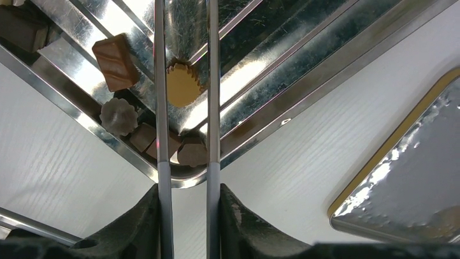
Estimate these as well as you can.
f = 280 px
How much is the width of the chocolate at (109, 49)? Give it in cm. 2.1 centimetres
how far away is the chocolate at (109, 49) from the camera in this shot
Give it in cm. 18.3 centimetres
